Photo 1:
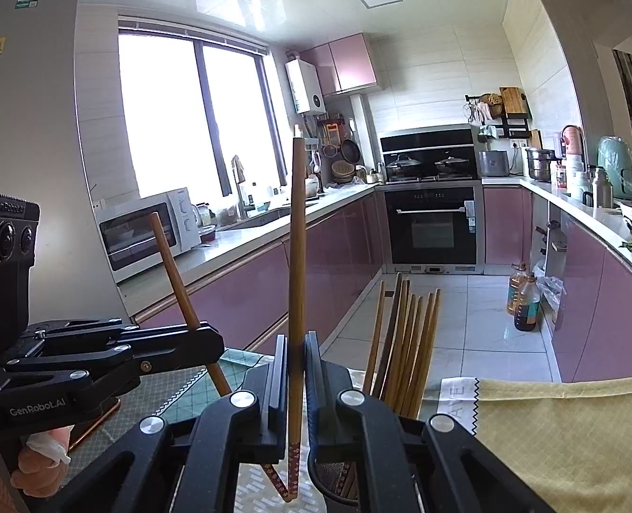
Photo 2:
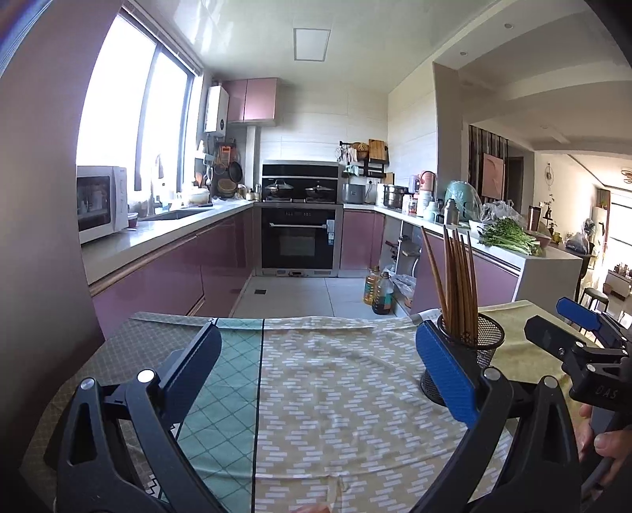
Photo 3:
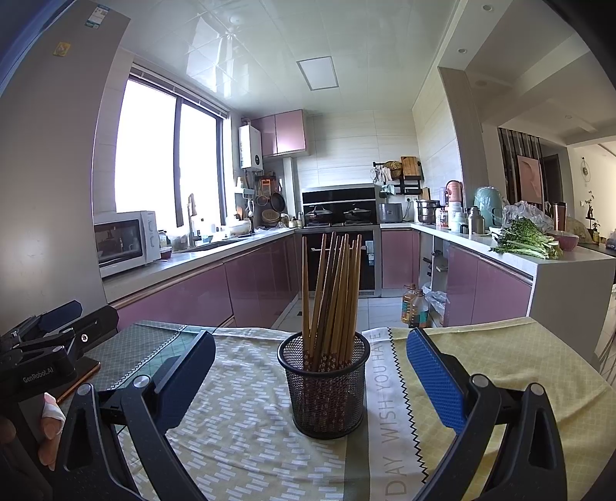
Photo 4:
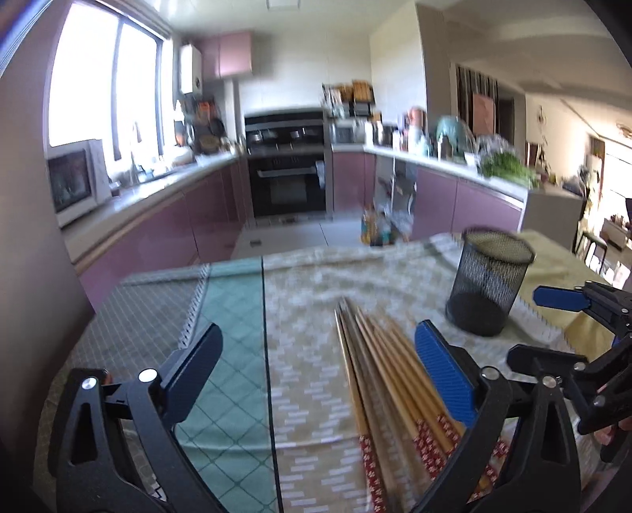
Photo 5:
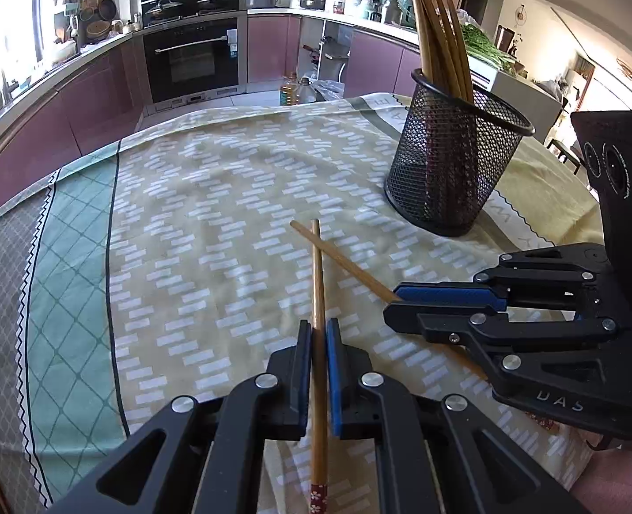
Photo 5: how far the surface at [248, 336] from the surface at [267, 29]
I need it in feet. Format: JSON {"answer_ft": 8}
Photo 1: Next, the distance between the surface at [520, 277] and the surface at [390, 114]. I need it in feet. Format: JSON {"answer_ft": 6}
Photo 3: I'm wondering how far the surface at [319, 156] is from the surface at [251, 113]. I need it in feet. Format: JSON {"answer_ft": 3}
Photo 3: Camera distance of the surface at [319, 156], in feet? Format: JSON {"answer_ft": 9}
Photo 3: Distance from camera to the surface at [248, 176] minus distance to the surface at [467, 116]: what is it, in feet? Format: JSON {"answer_ft": 4}
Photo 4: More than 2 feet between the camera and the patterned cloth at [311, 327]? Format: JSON {"answer": false}
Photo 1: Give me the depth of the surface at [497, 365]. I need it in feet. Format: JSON {"answer_ft": 4}
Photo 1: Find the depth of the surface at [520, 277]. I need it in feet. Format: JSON {"answer_ft": 5}
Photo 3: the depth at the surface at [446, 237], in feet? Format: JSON {"answer_ft": 4}
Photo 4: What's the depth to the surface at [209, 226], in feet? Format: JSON {"answer_ft": 4}
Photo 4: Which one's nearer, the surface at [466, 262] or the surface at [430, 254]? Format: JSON {"answer": "surface at [466, 262]"}
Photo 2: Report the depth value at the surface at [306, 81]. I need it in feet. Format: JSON {"answer_ft": 8}
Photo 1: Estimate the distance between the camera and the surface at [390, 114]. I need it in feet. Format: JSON {"answer_ft": 8}
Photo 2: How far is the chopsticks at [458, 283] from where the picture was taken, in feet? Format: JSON {"answer_ft": 1}
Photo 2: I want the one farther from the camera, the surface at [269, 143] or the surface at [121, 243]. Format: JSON {"answer": "surface at [269, 143]"}
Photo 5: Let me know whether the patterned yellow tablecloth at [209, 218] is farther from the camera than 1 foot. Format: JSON {"answer": false}
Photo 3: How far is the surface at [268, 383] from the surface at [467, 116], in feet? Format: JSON {"answer_ft": 7}
